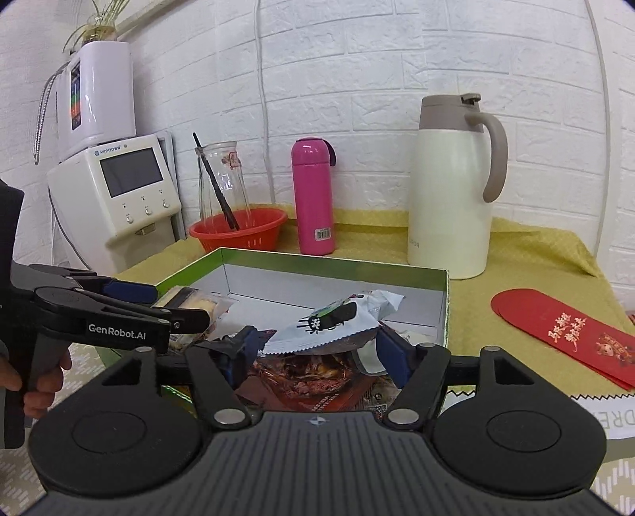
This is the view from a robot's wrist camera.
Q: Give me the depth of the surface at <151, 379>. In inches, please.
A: roughly 2.5 inches
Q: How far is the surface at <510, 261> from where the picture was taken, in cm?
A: roughly 41.9 centimeters
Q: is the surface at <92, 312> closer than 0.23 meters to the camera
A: yes
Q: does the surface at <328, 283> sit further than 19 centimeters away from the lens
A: yes
